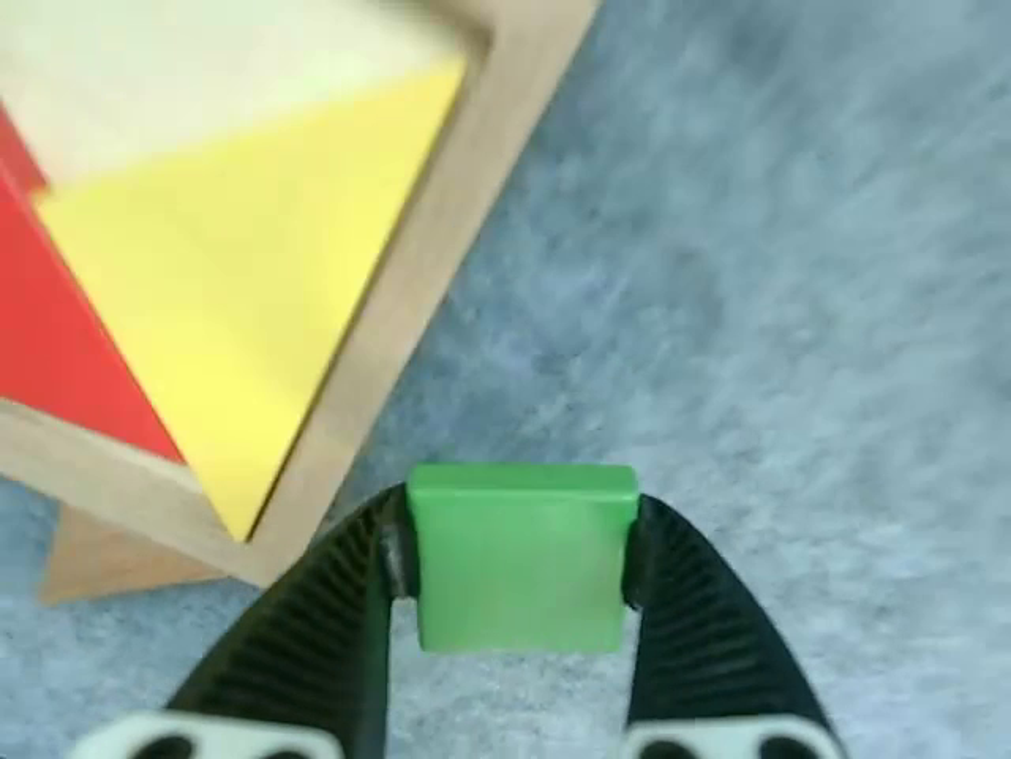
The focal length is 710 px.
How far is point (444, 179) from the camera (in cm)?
10.3
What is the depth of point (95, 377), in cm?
12.2
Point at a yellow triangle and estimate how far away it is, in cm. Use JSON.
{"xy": [239, 269], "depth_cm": 11.2}
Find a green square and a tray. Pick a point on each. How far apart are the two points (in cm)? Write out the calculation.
Green square: pixel (522, 577), depth ≈ 11.9 cm
Tray: pixel (451, 255), depth ≈ 10.9 cm
Gap in the image plane ≈ 5.3 cm
Depth gap = 11.9 − 10.9 = 1.0 cm
Straight-line distance = √(gap in the image plane² + depth gap²) = √(5.3² + 1.0²) = 5.4 cm
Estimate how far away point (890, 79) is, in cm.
10.0
